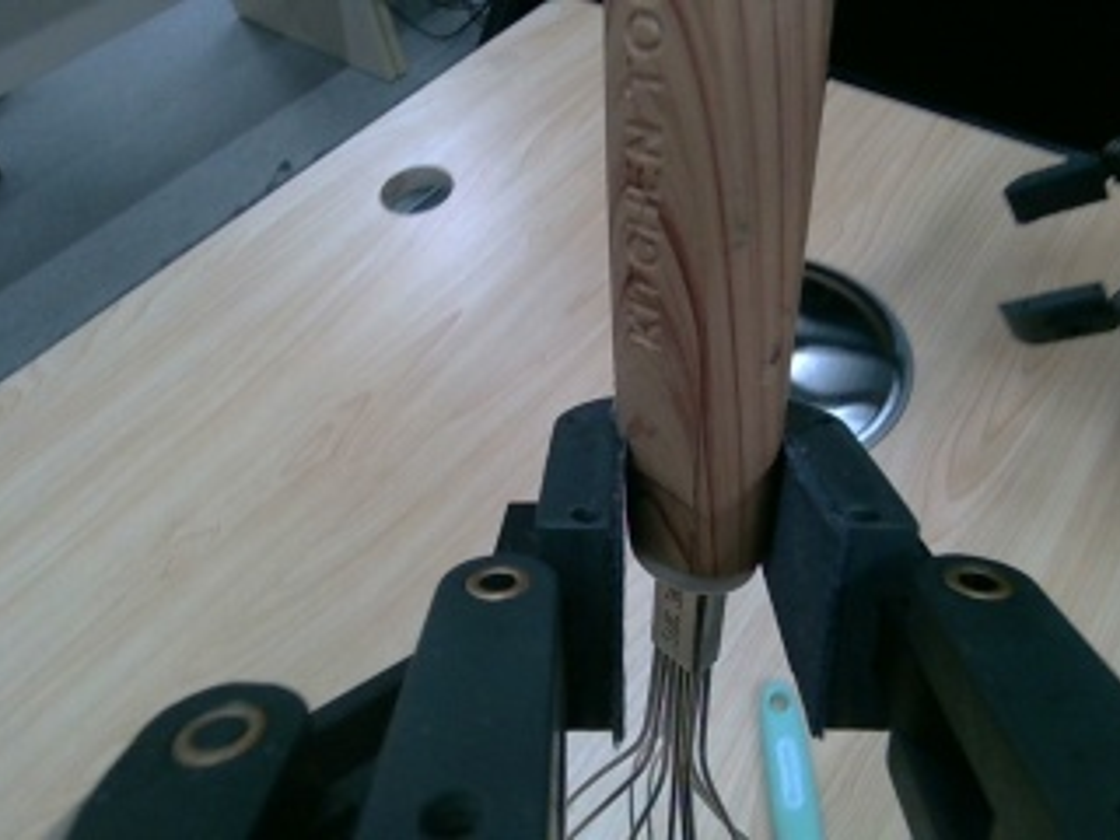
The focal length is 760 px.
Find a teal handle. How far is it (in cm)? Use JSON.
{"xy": [782, 722], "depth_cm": 29.3}
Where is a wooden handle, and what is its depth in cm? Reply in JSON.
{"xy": [715, 61], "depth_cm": 6.9}
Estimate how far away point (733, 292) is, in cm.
8.0
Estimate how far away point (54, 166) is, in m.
1.524
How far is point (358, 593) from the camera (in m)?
0.344
